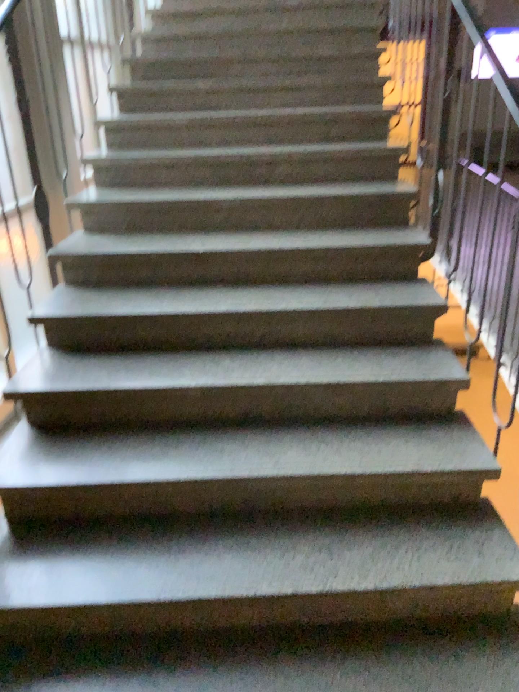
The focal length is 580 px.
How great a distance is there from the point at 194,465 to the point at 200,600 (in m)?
0.40

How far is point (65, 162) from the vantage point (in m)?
3.33

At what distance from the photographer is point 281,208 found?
2.69 metres

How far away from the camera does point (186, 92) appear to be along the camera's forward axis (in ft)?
10.9

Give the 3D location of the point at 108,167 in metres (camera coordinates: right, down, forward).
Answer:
(-0.77, -0.87, 2.96)

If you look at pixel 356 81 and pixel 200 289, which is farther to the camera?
pixel 356 81

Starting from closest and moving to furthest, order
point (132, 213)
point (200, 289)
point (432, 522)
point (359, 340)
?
1. point (432, 522)
2. point (359, 340)
3. point (200, 289)
4. point (132, 213)

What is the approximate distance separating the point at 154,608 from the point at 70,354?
104 centimetres

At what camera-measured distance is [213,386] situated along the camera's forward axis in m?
2.00

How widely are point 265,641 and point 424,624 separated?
1.49 ft

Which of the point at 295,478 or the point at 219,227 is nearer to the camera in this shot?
the point at 295,478

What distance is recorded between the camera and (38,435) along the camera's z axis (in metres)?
2.04

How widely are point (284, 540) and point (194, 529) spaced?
10.9 inches

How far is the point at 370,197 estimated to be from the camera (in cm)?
265

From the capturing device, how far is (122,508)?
1831 mm

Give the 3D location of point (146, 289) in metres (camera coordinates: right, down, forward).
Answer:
(-0.47, -0.21, 2.45)

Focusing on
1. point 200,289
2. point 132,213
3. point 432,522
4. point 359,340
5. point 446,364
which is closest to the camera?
point 432,522

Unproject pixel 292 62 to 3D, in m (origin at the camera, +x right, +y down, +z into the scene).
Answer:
(0.20, -1.61, 3.38)

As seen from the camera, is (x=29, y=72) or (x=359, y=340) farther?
(x=29, y=72)

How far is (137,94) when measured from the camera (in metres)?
3.44

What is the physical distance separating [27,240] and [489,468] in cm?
182

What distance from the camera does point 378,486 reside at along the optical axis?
1826 millimetres

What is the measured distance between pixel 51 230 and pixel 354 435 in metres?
2.43
